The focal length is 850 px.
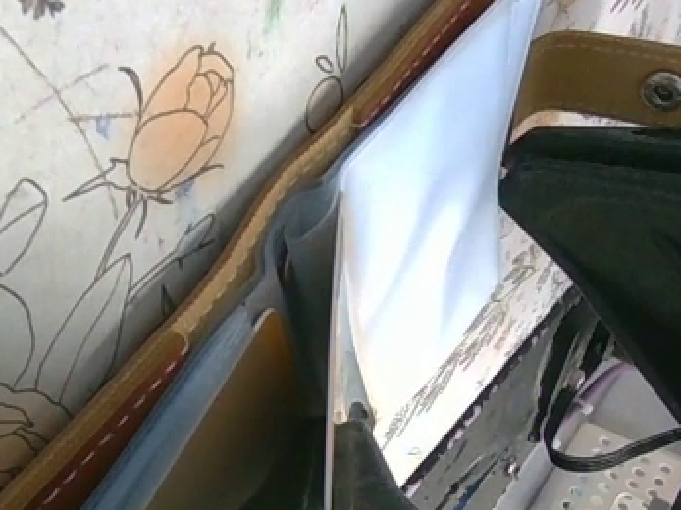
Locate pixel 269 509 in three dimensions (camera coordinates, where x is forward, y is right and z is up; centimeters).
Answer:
(9.6, -0.8, -3.0)

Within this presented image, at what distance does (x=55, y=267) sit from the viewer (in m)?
0.092

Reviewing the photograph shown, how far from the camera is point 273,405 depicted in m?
0.141

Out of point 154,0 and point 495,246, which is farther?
point 495,246

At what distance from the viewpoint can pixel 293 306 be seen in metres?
0.135

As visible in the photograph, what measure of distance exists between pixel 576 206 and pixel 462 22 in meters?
0.053

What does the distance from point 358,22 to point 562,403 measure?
1.050ft

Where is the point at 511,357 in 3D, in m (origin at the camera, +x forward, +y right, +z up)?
(0.334, 0.068, -0.041)

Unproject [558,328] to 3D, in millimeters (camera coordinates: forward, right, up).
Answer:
(386, 100, -34)

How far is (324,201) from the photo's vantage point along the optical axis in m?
0.130

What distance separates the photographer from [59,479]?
0.101 metres

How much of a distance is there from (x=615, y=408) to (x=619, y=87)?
1.428 feet

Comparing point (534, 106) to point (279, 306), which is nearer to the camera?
point (279, 306)

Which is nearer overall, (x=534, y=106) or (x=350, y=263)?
(x=350, y=263)

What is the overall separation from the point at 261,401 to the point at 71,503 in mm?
39

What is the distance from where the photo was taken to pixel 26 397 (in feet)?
0.314

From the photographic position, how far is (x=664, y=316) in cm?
19.0

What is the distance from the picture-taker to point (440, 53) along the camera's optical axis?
0.484 feet

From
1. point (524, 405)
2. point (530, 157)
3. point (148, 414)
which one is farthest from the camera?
point (524, 405)

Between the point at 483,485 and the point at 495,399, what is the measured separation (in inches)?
2.32

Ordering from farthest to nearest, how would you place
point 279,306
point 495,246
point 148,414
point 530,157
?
point 495,246
point 530,157
point 279,306
point 148,414

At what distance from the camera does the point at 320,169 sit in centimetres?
12.9

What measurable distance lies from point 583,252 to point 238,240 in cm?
9.8
